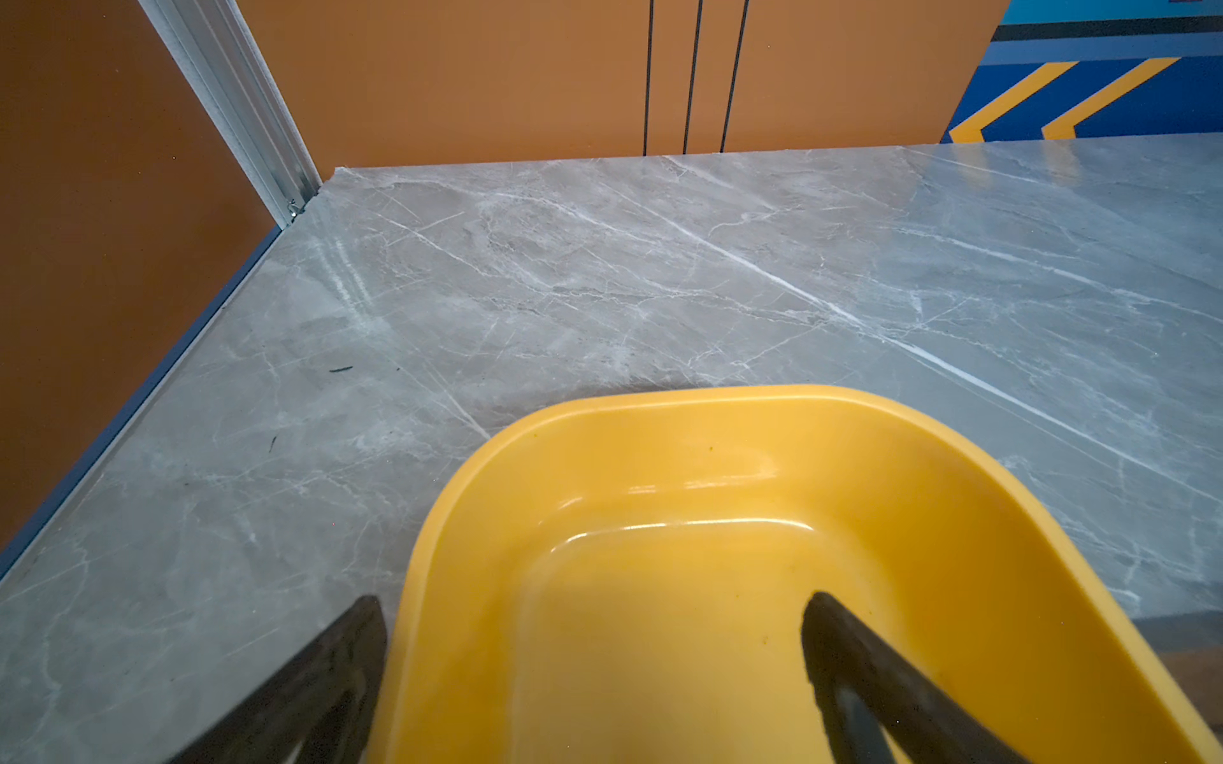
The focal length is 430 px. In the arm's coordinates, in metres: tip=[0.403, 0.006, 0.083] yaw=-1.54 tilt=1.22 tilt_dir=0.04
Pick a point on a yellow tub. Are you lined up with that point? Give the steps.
Yellow tub: pixel (634, 537)
Spot straight below the gripper: (598, 685)
Error right in the picture: about 0.015 m
Error up in the picture: about 0.048 m
Picture right, in the arm's axes = (cos(yaw), sin(yaw)) = (cos(-1.54), sin(-1.54)) = (0.031, -1.000)
Picture up, in the arm's axes = (-sin(yaw), cos(yaw)) = (1.000, 0.031)
Move = error right * picture right + error up * picture up = 0.015 * (0.031, -1.000) + 0.048 * (1.000, 0.031) = (0.048, -0.014) m
Goal = tip + move = (0.403, 0.006) + (0.048, -0.014) = (0.451, -0.008) m
Length of the move = sqrt(0.048^2 + (-0.014)^2) = 0.050 m
Lined up (within 0.02 m)? 0.050 >= 0.02, so no
